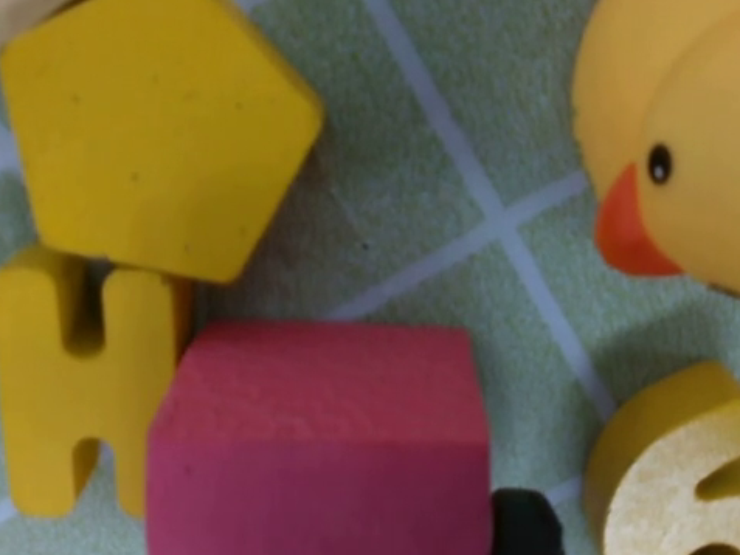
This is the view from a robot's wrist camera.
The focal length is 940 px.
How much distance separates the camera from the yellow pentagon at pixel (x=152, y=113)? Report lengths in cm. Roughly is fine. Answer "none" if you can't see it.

10 centimetres

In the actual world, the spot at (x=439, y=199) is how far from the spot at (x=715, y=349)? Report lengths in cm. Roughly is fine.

4 centimetres

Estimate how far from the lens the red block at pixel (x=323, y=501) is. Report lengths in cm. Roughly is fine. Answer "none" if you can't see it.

9 centimetres

